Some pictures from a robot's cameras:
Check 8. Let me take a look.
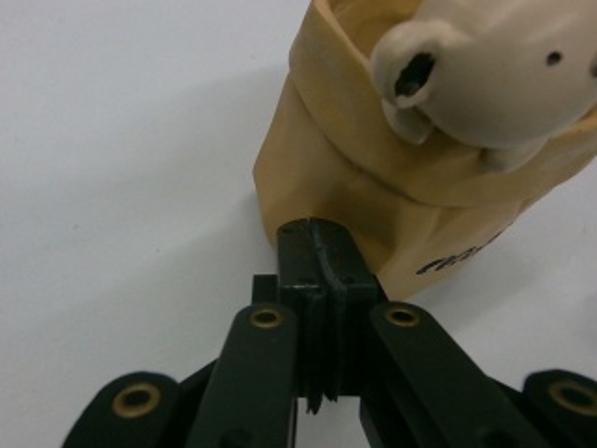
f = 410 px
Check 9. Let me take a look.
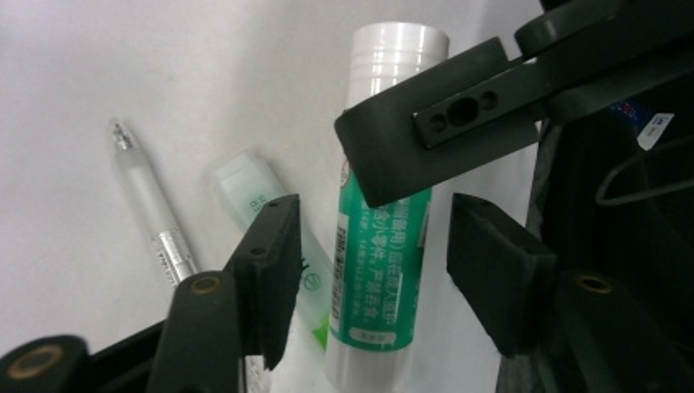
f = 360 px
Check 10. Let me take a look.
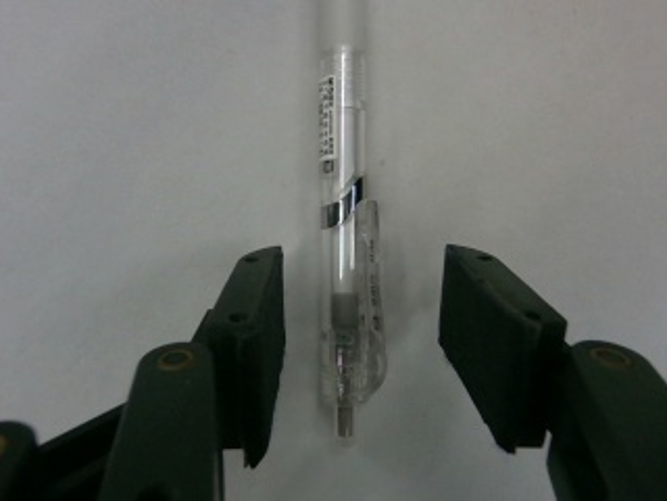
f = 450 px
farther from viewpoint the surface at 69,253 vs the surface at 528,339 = The surface at 69,253
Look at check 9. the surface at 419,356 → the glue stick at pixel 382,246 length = 10.5 centimeters
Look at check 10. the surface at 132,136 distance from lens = 11.5 centimeters
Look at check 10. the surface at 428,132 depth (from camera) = 11.9 centimeters
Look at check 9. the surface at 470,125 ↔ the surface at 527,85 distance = 1.2 centimeters
